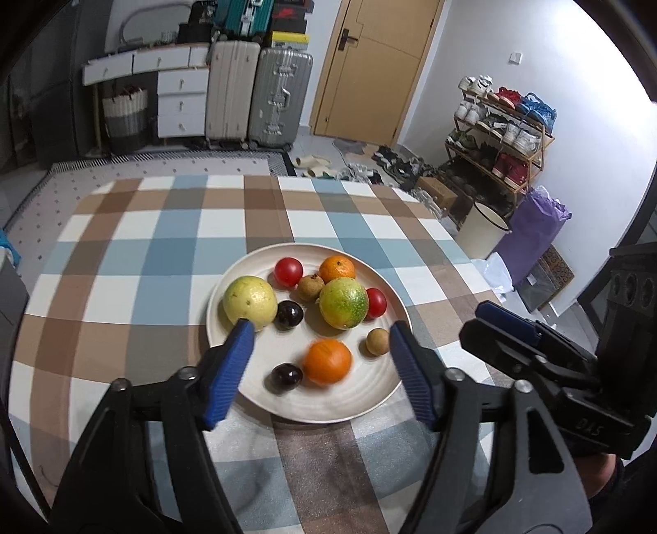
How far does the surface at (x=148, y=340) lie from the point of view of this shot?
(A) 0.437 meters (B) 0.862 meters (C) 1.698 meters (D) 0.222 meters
D
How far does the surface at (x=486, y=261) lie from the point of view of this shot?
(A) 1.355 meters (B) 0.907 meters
A
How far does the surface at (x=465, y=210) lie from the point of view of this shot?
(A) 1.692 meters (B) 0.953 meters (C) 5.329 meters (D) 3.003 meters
A
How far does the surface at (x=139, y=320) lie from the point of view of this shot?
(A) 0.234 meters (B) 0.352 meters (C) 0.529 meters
A
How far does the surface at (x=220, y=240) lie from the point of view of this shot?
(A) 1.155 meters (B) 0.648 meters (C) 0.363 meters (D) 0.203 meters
C
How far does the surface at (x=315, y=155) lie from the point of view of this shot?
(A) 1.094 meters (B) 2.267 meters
B
